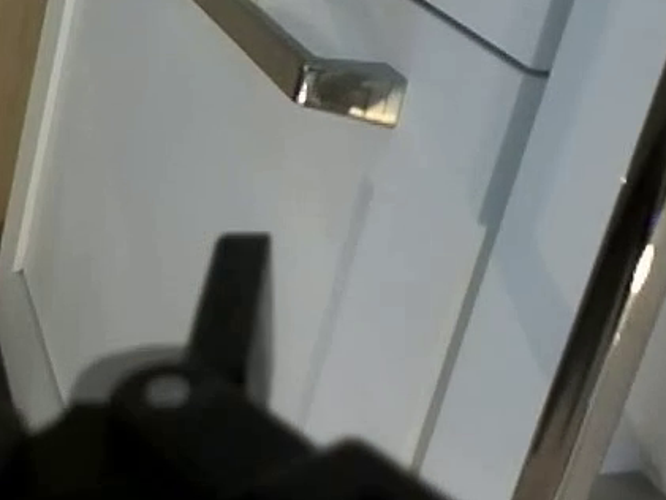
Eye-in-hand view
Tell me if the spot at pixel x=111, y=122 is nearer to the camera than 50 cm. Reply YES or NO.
NO
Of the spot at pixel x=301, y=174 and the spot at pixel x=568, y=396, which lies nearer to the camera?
The spot at pixel x=568, y=396
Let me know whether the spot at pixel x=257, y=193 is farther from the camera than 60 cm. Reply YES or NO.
NO
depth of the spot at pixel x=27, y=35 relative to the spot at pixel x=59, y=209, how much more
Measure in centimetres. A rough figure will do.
18 cm
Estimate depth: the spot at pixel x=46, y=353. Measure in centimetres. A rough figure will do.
74 cm
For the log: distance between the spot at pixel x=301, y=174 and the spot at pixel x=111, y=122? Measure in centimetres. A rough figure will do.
27 cm
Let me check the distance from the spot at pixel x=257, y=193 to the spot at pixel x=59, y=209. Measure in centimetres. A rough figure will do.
33 cm
